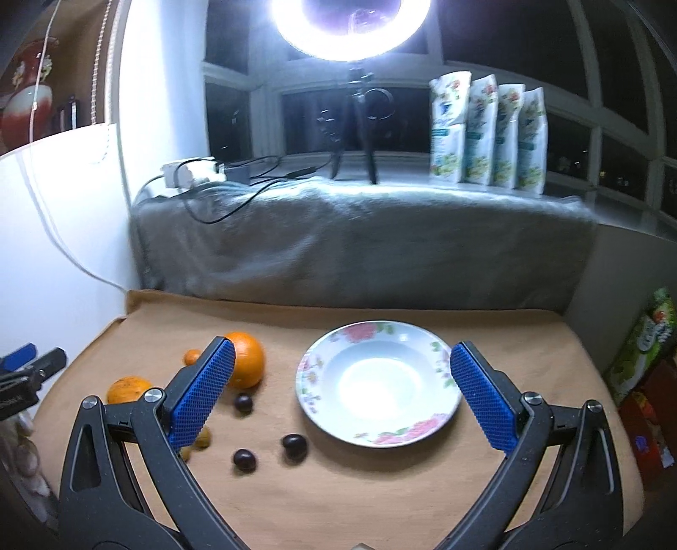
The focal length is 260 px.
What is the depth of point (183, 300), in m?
0.419
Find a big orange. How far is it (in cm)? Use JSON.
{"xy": [250, 359], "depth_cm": 26.7}
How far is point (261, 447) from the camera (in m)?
0.209
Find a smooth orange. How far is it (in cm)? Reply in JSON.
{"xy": [137, 388], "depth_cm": 20.4}
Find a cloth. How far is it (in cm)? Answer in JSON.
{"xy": [316, 241], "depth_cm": 33.9}
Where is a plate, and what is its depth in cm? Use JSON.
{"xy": [375, 383], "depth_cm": 28.1}
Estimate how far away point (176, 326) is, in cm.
37.5
